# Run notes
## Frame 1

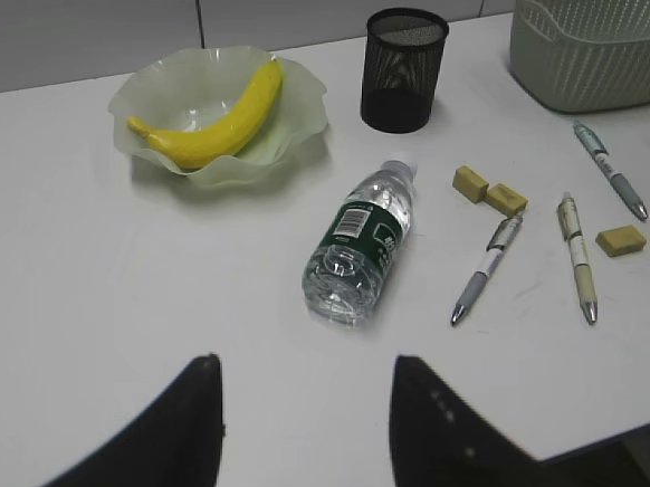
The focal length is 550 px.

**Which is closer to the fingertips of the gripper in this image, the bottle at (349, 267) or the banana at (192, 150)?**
the bottle

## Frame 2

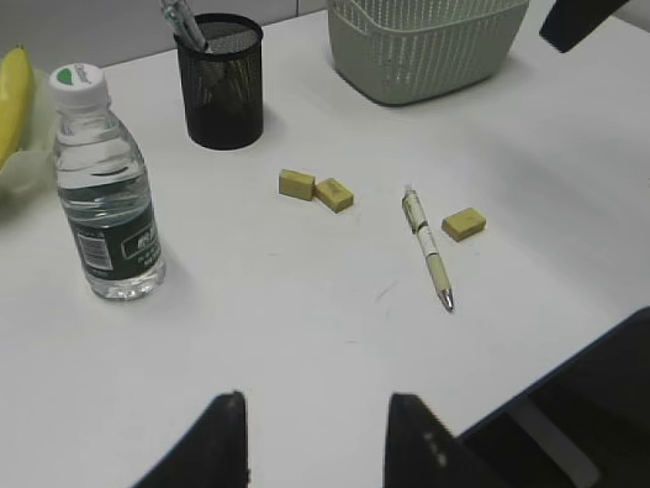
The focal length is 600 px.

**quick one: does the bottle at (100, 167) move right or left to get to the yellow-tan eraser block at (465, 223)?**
right

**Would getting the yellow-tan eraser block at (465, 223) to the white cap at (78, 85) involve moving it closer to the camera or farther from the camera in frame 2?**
closer

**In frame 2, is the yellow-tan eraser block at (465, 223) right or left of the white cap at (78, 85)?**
right

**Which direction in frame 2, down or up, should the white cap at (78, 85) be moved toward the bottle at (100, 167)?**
down

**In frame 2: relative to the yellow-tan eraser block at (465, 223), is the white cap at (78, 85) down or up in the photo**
up

